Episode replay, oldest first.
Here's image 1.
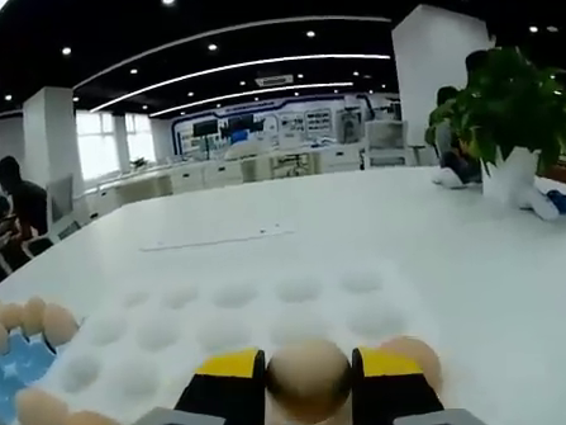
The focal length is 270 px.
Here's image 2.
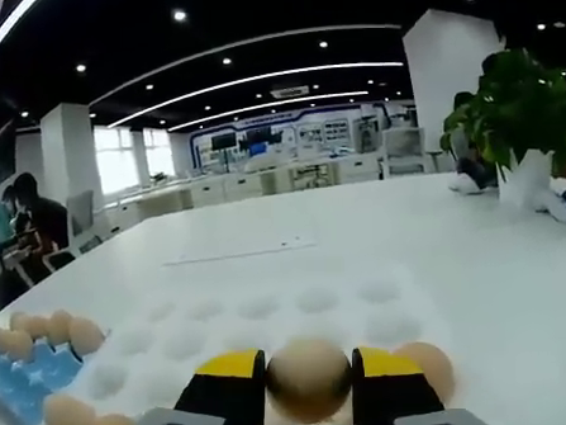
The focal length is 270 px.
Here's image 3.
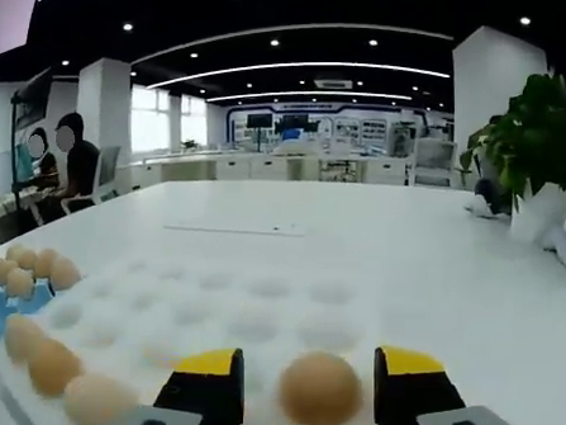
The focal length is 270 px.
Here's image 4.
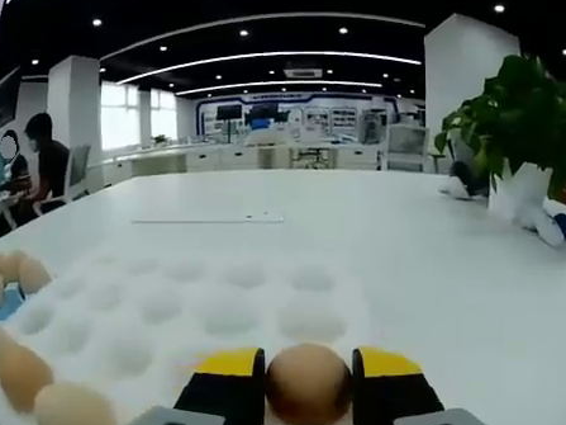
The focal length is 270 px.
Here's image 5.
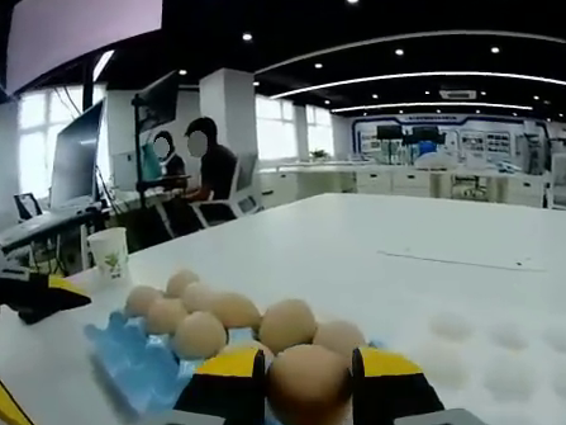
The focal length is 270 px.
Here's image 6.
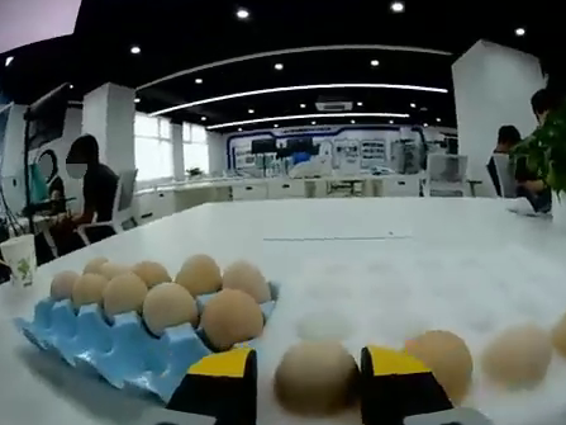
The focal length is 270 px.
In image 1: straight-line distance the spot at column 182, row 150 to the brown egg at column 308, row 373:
654.2cm
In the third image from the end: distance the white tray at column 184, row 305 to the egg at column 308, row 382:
11.9cm
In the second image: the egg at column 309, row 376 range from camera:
8.6cm
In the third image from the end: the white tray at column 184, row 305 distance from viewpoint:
17.4cm
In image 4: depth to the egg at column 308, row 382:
8.6cm
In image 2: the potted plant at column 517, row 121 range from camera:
31.8cm
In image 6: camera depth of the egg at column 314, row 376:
9.6cm
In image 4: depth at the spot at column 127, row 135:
524.6cm
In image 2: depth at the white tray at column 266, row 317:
21.2cm
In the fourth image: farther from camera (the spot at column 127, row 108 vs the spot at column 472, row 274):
the spot at column 127, row 108
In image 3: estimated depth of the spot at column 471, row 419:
4.0cm
